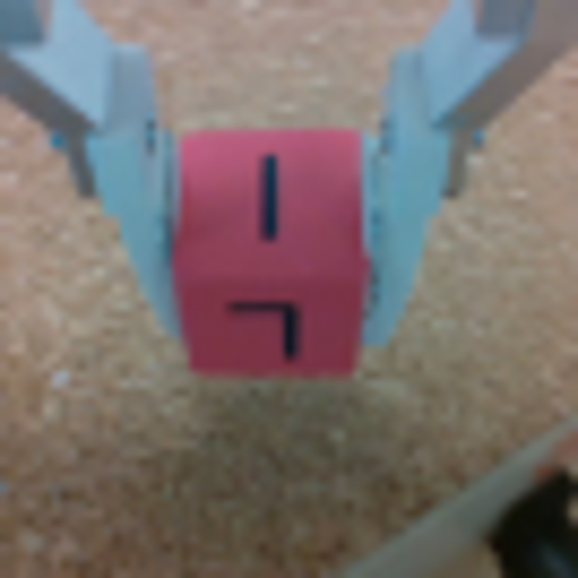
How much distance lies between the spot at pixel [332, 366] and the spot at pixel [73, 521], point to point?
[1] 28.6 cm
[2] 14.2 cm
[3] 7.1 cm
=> [3] 7.1 cm
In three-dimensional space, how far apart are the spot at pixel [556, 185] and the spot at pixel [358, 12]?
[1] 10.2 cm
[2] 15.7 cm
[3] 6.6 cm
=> [1] 10.2 cm
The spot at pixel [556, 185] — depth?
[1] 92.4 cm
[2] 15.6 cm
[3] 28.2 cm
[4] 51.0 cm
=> [3] 28.2 cm
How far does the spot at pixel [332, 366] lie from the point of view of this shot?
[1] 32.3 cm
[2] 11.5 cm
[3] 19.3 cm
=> [3] 19.3 cm
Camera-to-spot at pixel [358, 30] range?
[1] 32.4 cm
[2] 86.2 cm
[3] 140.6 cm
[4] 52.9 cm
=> [1] 32.4 cm
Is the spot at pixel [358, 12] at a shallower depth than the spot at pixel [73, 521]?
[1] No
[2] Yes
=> [1] No
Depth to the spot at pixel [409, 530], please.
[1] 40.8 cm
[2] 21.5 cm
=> [2] 21.5 cm
